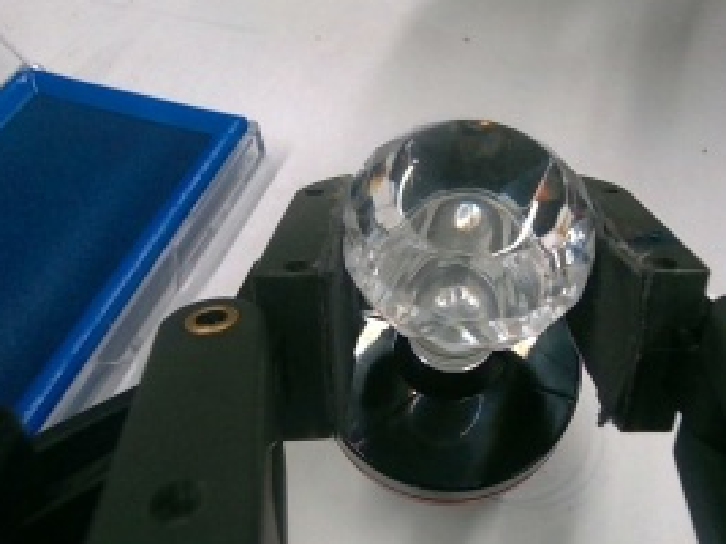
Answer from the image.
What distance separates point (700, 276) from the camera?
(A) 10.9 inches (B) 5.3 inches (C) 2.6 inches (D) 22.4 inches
(C) 2.6 inches

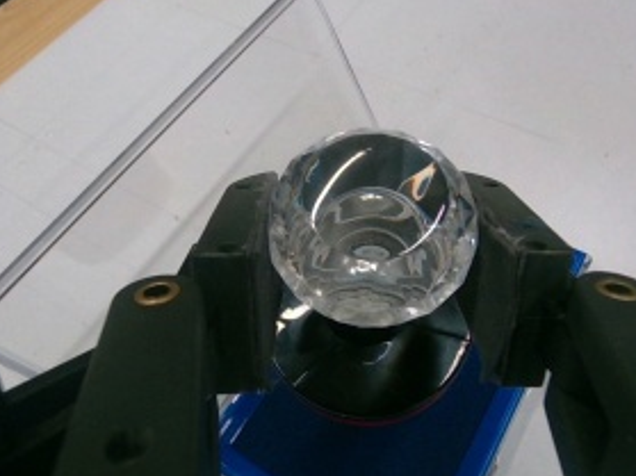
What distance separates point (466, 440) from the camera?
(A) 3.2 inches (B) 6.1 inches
(B) 6.1 inches

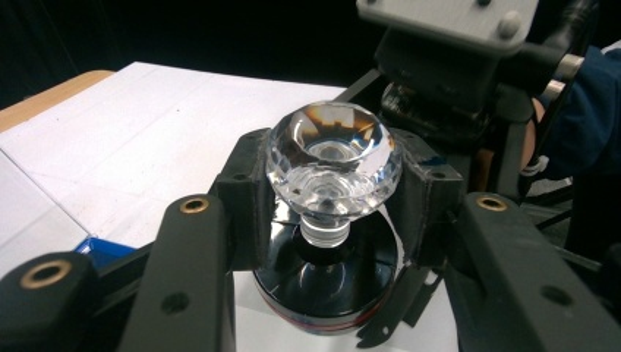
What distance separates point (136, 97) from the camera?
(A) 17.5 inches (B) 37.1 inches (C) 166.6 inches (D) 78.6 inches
(A) 17.5 inches

